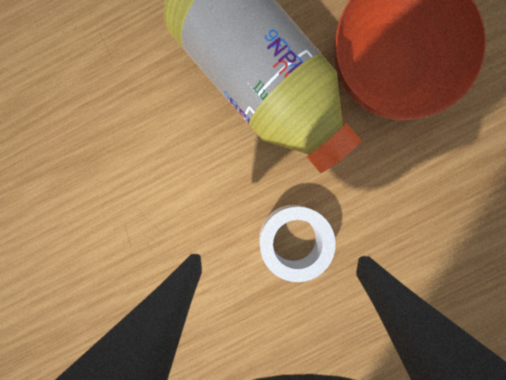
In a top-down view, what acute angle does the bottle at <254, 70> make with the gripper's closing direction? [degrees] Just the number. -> 49
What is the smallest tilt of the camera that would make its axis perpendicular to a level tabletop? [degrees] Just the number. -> 1
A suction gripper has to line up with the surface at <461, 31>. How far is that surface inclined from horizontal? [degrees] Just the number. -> 58
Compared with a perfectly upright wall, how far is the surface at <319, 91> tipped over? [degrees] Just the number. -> 56
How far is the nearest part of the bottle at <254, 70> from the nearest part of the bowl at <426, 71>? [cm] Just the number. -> 0.7
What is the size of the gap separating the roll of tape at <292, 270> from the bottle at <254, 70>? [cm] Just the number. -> 2.4
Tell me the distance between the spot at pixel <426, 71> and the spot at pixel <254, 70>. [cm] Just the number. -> 13.2
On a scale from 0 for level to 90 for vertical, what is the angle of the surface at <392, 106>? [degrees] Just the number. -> 32
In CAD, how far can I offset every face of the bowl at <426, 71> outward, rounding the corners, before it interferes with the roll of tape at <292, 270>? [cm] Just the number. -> 7.2
